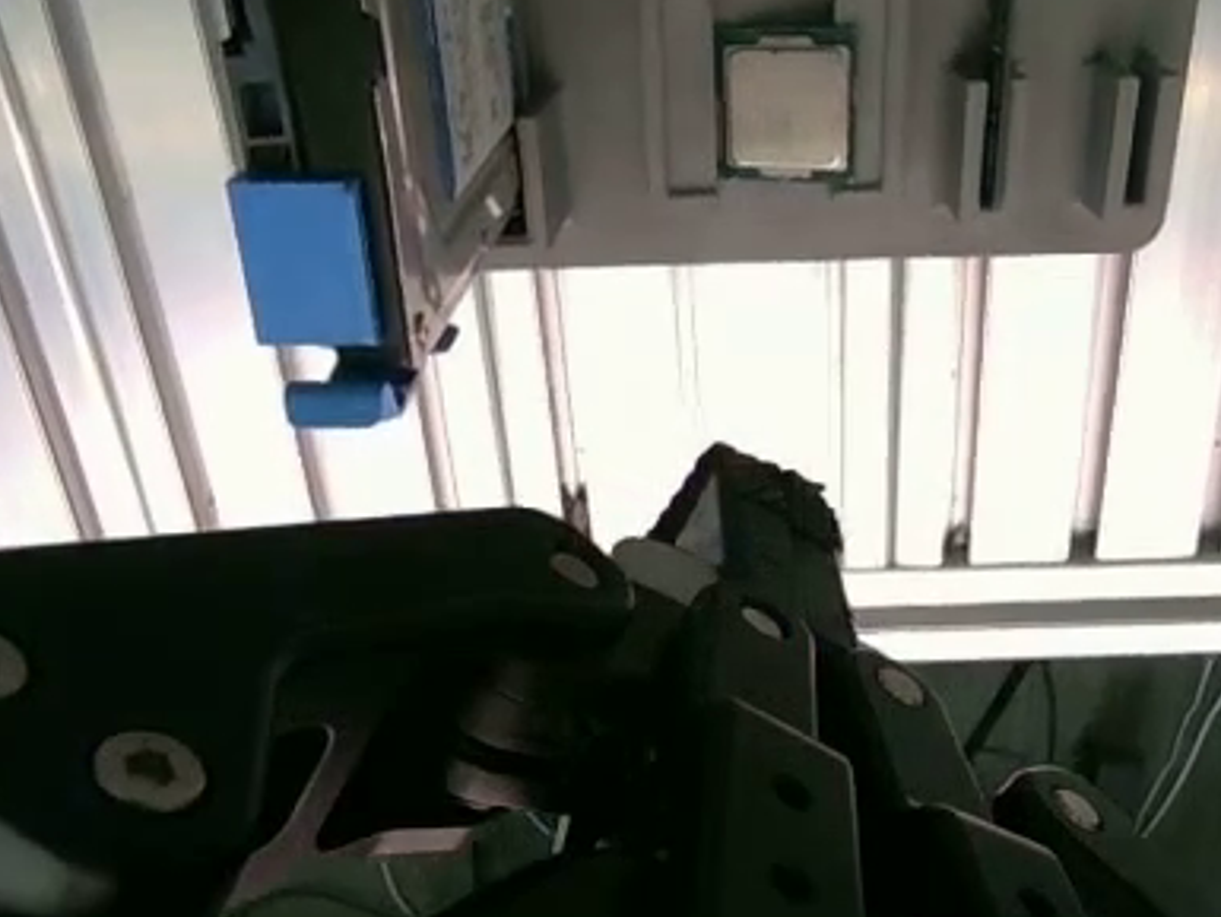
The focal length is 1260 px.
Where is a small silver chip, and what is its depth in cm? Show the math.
Location: (784, 84)
Edge pixels: (788, 36), (788, 176)
Size in pixels = 176 - 36 = 140 px
Actual size: about 3.3 cm
Depth = focal length * actual size / size in pixels = 1260 * 3.3 / 140 = 29.7 cm
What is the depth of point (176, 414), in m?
0.39
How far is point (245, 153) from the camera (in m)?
0.19
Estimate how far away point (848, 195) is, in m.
0.33
